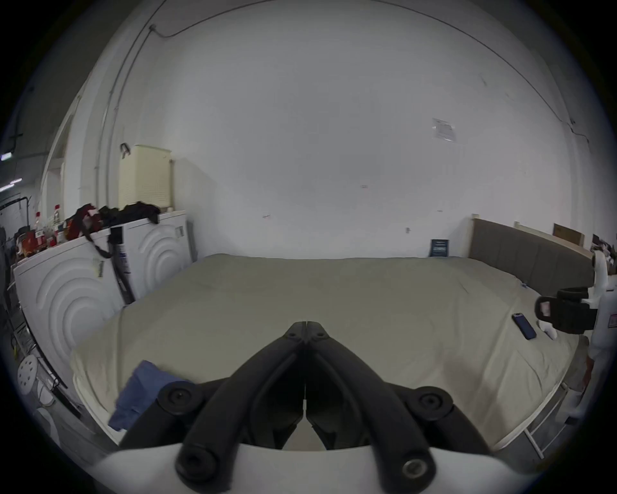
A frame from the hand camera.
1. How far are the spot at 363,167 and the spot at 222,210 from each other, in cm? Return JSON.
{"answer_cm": 102.2}
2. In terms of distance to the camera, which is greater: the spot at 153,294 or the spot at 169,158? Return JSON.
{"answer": "spot at 169,158"}
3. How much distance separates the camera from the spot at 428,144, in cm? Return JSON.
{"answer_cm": 99.1}
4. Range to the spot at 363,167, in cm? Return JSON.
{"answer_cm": 108.1}
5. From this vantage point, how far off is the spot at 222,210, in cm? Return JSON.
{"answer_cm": 120.9}
